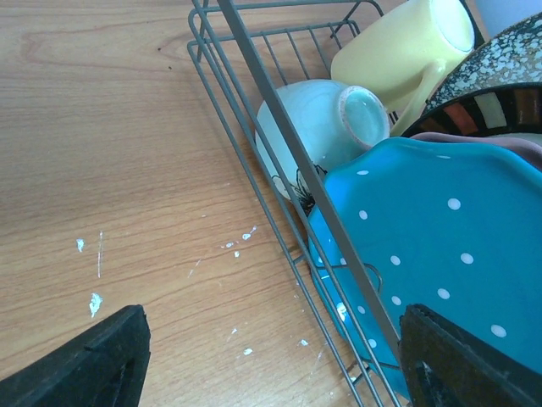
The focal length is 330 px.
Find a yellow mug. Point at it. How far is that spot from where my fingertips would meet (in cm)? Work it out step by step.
Where the fingertips would meet: at (272, 325), depth ≈ 9.5 cm
Yellow mug: at (401, 57), depth ≈ 26.6 cm
Ahead = object depth - fingertip depth = 26.6 - 9.5 = 17.1 cm
Right of the fingertips ≈ 10.7 cm
Down from the fingertips ≈ -15.4 cm
Total distance = sqrt(ahead^2 + right^2 + down^2) = sqrt(17.1^2 + 10.7^2 + (-15.4)^2) = 25.4 cm
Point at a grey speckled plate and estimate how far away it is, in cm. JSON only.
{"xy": [509, 59], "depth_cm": 25.1}
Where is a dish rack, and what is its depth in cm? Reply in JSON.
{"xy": [324, 44], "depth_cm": 36.9}
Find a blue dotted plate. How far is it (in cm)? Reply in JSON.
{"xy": [443, 215], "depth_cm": 18.1}
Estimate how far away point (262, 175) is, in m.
0.29
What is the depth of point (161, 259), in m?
0.23
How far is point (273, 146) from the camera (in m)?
0.25
